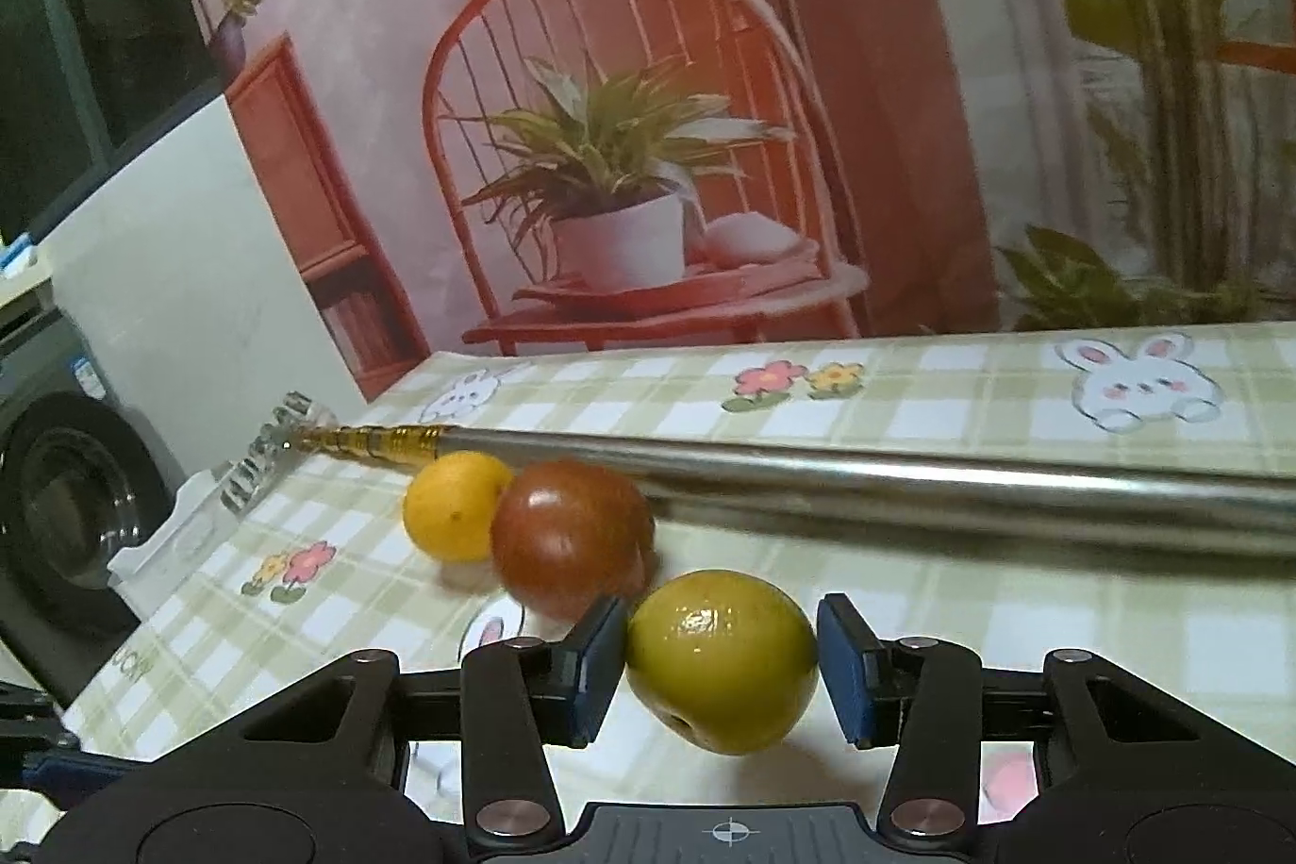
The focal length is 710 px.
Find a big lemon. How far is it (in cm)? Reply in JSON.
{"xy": [720, 657], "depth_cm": 13.8}
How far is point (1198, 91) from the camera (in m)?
0.381
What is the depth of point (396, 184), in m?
0.692
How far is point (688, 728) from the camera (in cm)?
14.5
